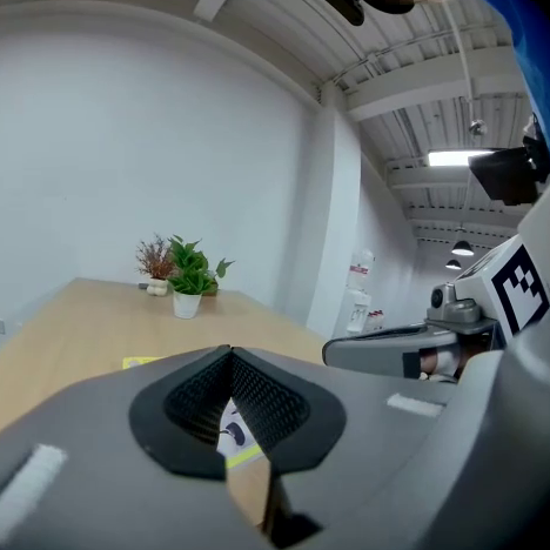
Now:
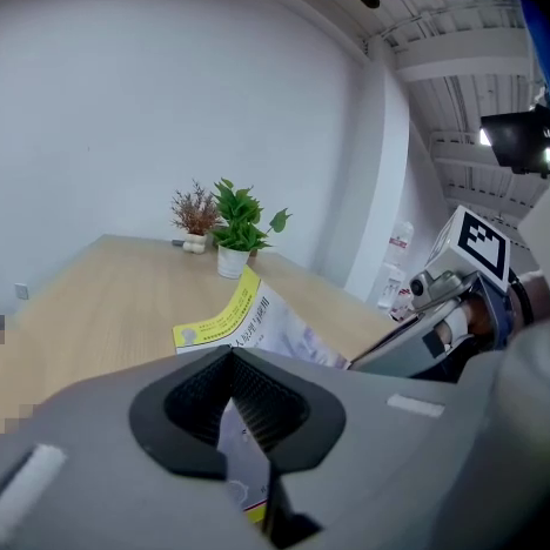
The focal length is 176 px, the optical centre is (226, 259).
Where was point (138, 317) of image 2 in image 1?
[99, 351]
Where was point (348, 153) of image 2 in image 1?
[302, 194]
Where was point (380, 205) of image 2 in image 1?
[334, 237]
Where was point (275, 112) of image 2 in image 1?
[231, 164]
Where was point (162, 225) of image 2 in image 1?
[128, 270]
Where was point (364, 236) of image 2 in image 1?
[321, 268]
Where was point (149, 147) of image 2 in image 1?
[118, 199]
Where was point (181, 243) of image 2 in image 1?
[146, 287]
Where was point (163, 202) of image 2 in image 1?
[130, 250]
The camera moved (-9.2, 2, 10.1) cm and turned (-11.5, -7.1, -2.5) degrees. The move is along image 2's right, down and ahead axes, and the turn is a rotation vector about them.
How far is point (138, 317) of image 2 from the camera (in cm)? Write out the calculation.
Same point in image 1: (99, 351)
Lens distortion: too large to triangulate
Depth by eye ≈ 29.4 cm
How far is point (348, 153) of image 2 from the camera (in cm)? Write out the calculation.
Same point in image 1: (302, 194)
Lens distortion: too large to triangulate
Depth by eye ≈ 111.3 cm
